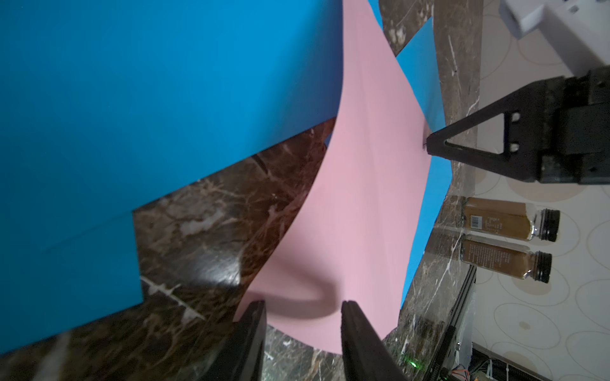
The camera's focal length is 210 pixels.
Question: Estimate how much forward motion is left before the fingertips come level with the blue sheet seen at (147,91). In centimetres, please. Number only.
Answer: 0.7

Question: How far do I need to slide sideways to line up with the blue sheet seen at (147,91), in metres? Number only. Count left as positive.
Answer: 0.047

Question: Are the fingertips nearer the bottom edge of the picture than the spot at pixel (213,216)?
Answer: yes

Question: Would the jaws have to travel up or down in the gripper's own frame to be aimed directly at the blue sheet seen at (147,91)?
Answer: up

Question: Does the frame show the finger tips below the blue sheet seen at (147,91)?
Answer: yes

